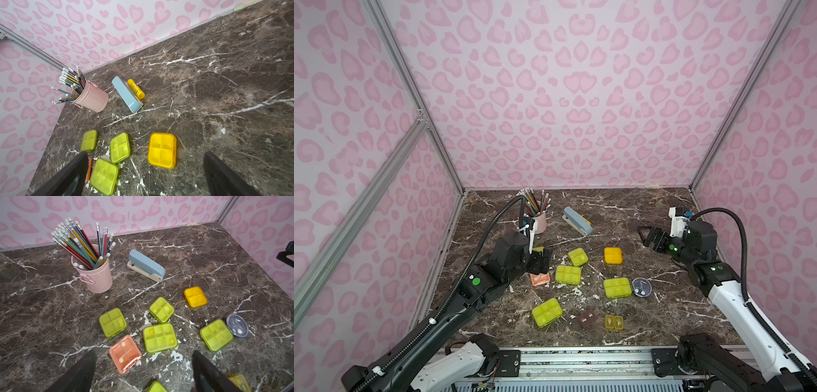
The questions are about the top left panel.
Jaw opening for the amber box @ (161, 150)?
I'd say 7.1 centimetres.

